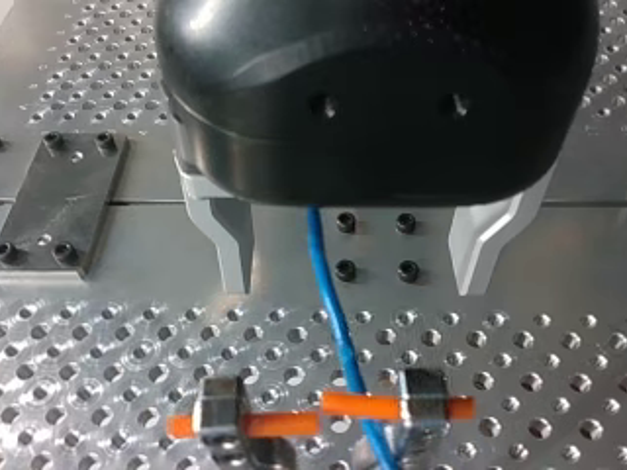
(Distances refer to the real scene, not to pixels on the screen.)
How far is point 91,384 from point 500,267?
0.196 meters

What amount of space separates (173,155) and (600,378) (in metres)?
0.248

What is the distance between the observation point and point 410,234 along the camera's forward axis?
0.994ft

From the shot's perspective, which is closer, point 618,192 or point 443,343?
point 443,343

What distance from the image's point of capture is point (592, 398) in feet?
0.804

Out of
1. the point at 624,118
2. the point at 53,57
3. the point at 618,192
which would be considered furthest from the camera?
the point at 53,57

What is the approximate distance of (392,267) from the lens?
0.290m

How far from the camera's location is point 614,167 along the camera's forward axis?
32.4 centimetres

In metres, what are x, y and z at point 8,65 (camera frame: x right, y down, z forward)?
(-0.206, -0.115, 0.407)

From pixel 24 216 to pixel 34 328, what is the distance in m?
0.068

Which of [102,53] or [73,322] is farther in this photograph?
[102,53]

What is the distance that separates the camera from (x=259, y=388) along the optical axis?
0.255 metres

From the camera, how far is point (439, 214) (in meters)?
0.310

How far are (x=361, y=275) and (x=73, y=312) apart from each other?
13.9 cm

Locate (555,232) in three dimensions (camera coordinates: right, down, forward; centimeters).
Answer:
(12.1, -0.1, 29.9)

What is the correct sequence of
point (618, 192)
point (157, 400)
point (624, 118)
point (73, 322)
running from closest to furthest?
point (157, 400) < point (73, 322) < point (618, 192) < point (624, 118)

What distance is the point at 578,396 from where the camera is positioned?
0.246 metres

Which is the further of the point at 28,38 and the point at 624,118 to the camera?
the point at 28,38

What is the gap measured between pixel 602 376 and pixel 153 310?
7.95 inches

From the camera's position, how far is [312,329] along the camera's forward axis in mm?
271

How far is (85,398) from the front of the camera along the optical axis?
256mm

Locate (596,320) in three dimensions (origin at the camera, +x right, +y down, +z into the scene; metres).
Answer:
(0.127, 0.038, 0.267)

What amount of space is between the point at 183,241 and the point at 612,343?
8.17 inches
